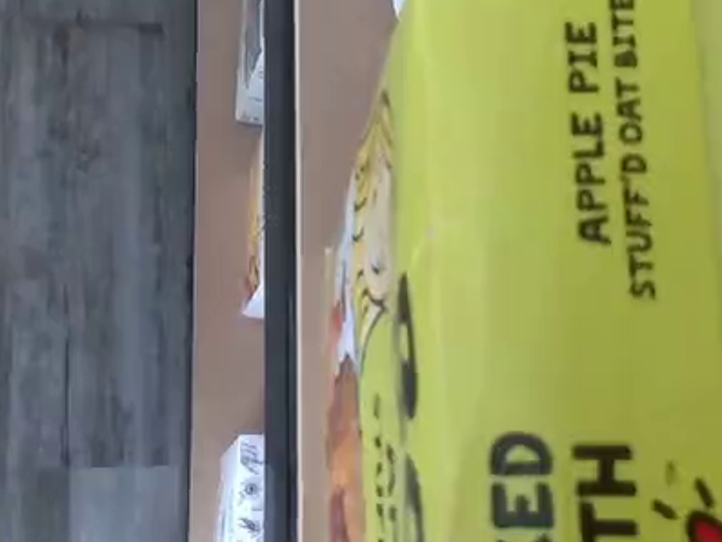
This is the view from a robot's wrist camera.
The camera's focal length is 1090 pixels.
Query: Which is at less depth: the point at (106, 113) or the point at (268, 528)?
Result: point at (268, 528)
Query: Which is at less depth: the point at (286, 311) or the point at (28, 208)?
Result: point at (286, 311)
Query: Which is at less depth: the tan top shelf near (315, 39) or the point at (160, 497)?
Result: tan top shelf near (315, 39)
